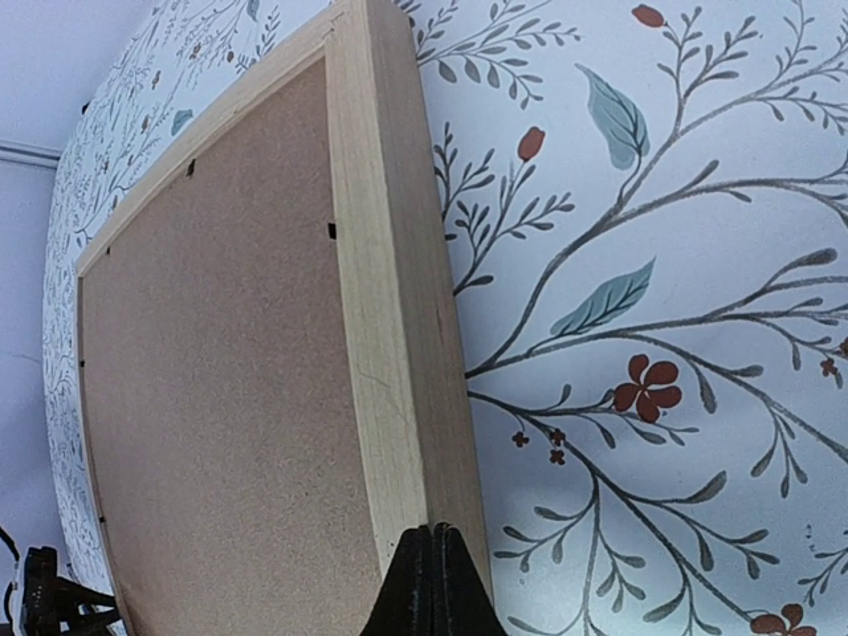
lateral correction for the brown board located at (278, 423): left
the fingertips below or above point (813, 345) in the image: below
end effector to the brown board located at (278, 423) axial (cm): 5.1
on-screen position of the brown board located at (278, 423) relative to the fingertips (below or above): above
